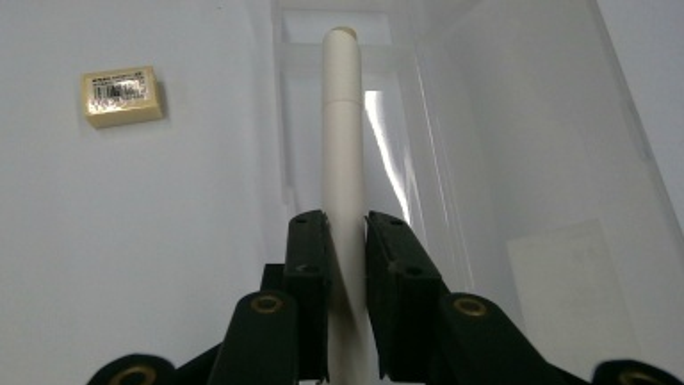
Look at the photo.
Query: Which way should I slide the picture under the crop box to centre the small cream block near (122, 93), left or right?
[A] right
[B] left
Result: A
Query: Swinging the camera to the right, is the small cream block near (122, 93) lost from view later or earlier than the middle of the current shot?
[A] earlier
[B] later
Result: A
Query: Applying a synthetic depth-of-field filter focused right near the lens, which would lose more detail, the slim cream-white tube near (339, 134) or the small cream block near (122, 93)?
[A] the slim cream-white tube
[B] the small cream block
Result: B
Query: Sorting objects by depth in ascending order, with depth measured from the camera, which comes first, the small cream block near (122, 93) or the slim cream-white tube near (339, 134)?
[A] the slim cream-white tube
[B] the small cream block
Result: A
